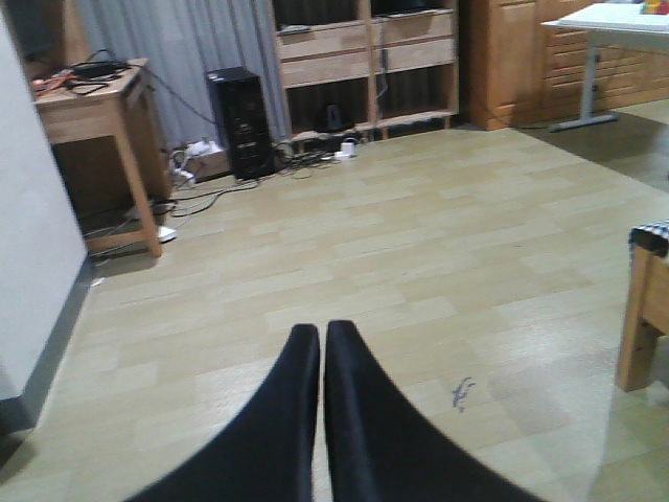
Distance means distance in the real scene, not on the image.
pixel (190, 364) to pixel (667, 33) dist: 2.39 metres.
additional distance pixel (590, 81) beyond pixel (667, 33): 0.94 metres.
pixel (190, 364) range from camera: 1.59 metres.
